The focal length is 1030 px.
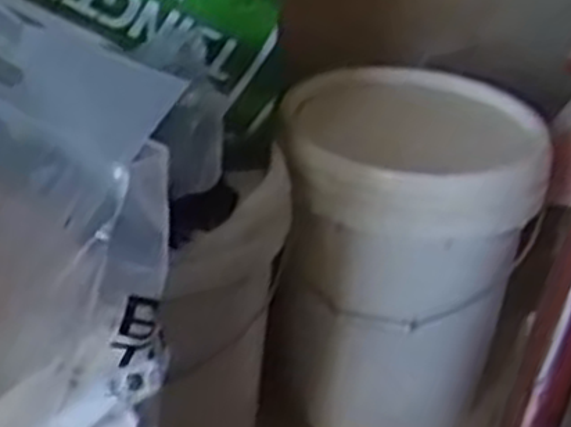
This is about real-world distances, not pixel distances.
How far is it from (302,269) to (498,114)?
1.140 ft

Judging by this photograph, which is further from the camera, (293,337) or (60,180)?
(293,337)

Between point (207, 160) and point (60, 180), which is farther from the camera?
point (207, 160)

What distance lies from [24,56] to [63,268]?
0.166 metres

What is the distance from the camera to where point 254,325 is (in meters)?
1.078

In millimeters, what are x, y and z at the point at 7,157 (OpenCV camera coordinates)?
(-190, -38, 701)

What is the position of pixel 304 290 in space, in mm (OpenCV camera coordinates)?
(21, 88, 1174)

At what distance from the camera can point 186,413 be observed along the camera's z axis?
1.035 meters

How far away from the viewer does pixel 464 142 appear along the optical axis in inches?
53.49

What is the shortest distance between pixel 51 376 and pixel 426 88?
778 millimetres

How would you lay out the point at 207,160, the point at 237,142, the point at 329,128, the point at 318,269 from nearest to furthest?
the point at 207,160 → the point at 237,142 → the point at 318,269 → the point at 329,128

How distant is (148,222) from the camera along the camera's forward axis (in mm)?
600

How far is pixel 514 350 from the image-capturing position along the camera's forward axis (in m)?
1.404

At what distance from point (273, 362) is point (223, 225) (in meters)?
0.374

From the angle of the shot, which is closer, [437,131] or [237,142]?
[237,142]

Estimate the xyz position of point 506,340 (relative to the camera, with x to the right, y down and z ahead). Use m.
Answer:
(0.306, 0.175, 1.416)

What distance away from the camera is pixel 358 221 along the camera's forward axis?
108.1cm

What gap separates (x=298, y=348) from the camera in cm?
123.4

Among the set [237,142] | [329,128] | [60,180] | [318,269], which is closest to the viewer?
[60,180]

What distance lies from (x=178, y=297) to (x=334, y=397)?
1.168ft

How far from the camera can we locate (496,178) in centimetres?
105.8

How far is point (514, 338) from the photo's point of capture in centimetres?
139.9

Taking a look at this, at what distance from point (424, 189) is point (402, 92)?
0.274 meters
